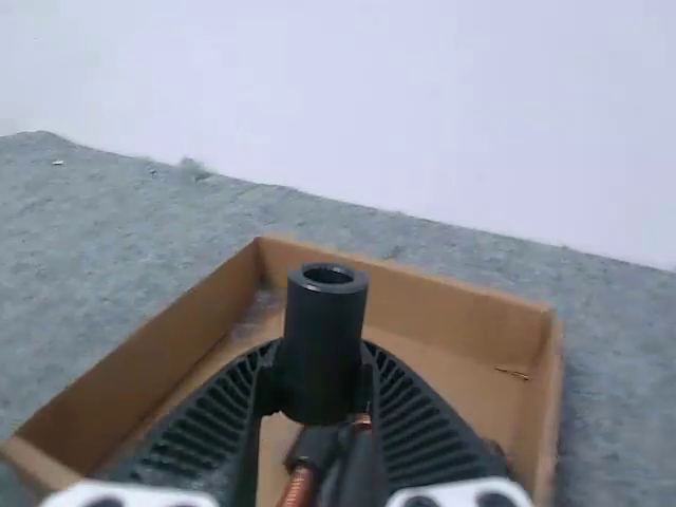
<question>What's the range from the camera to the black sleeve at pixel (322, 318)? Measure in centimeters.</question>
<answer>Looks like 9.8 centimeters.</answer>
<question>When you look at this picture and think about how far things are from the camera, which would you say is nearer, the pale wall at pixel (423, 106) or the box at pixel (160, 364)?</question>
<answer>Going with the box.</answer>
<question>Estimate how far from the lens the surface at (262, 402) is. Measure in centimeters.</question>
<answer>I'd say 10.3 centimeters.</answer>
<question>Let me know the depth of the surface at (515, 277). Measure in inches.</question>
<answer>Close to 11.8 inches.</answer>
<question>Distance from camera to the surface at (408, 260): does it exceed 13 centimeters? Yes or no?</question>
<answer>yes</answer>
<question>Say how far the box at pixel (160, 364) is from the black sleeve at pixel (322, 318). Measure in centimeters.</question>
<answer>My estimate is 13.7 centimeters.</answer>
